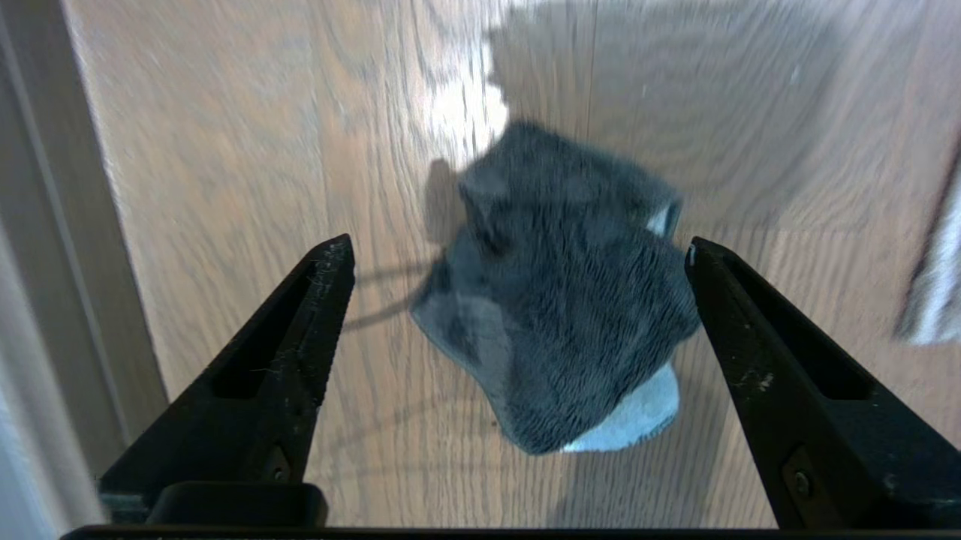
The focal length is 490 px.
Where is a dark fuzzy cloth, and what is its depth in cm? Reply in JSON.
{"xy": [555, 308], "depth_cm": 20.1}
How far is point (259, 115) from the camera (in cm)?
23.0
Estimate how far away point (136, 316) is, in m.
0.277
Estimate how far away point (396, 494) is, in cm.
31.3
